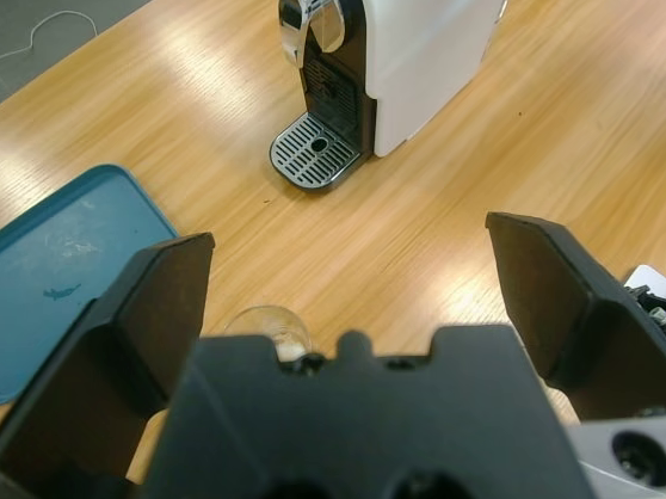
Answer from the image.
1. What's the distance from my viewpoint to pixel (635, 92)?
Estimated at 42.2 centimetres.
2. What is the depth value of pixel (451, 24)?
Maybe 30.7 centimetres.
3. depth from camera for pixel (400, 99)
About 33.7 centimetres.
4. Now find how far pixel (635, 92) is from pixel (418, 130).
27.8 centimetres
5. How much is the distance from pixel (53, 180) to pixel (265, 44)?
Approximately 30.7 centimetres.
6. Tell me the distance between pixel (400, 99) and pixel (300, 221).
Around 15.7 centimetres.
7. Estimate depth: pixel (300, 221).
38.7 centimetres or so.
